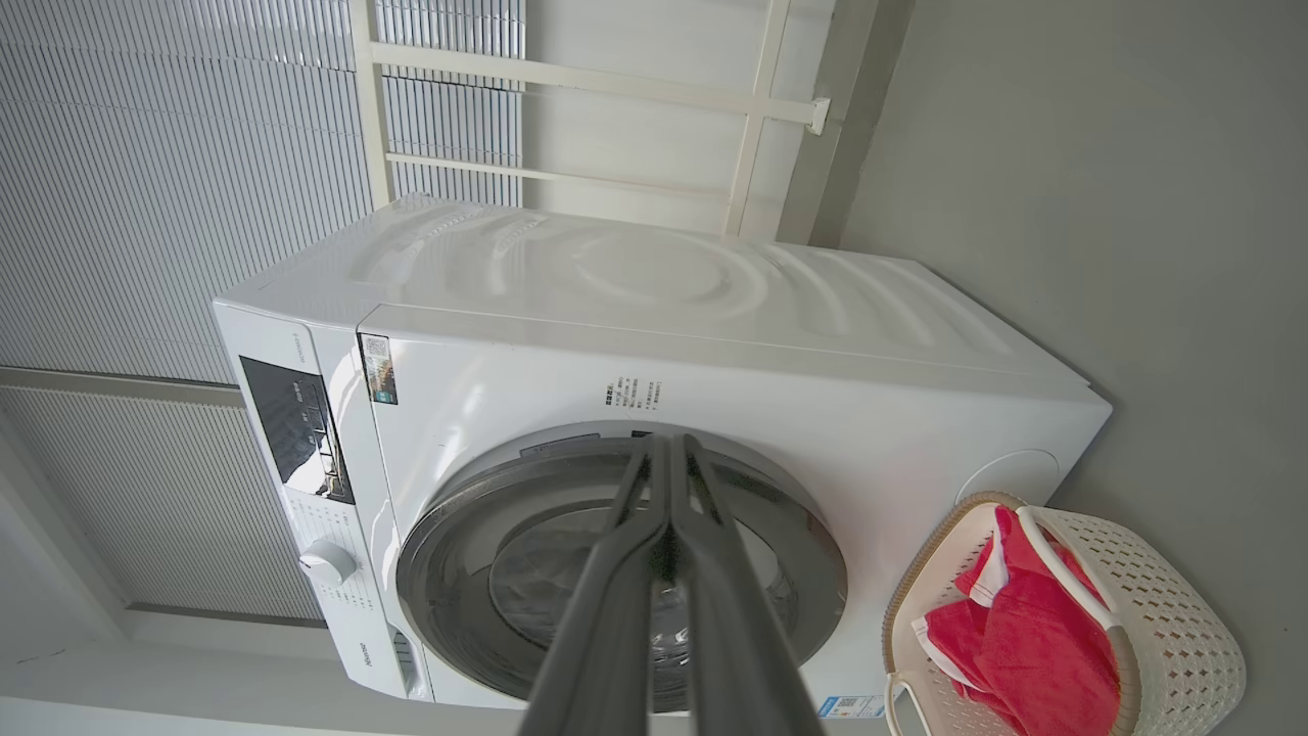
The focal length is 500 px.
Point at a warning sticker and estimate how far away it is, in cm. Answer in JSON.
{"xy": [634, 392], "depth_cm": 45.1}
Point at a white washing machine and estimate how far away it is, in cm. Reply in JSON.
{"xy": [465, 349], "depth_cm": 43.7}
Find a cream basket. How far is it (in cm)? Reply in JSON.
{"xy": [1173, 645], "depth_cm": 34.9}
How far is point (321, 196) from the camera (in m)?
1.325
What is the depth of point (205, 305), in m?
1.465
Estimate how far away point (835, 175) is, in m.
1.201
